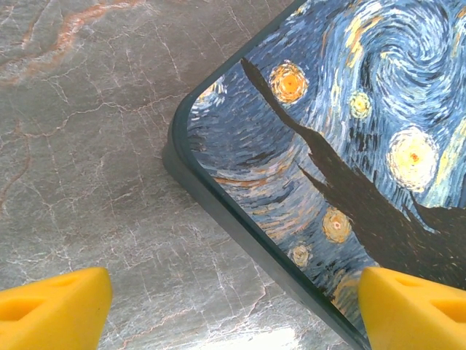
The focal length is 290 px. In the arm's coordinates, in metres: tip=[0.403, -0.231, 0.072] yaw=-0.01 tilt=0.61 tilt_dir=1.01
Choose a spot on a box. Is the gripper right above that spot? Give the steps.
Box: pixel (328, 146)
Where the gripper would land: (195, 248)
Gap right in the image ~ 0.029 m
Gap up in the image ~ 0.043 m
Image right, in the arm's axes = (cos(yaw), sin(yaw)) = (cos(-0.01), sin(-0.01)) = (1.000, -0.010)
Image up, in the arm's axes = (-sin(yaw), cos(yaw)) = (0.010, 1.000)
Move = gap right * image right + gap up * image up = 0.029 * (1.000, -0.010) + 0.043 * (0.010, 1.000) = (0.029, 0.043) m
Target = tip + move = (0.403, -0.231) + (0.029, 0.043) = (0.432, -0.188) m
Length of the move = sqrt(0.029**2 + 0.043**2) = 0.052 m
Lined up (within 0.02 m)? 0.052 >= 0.02, so no
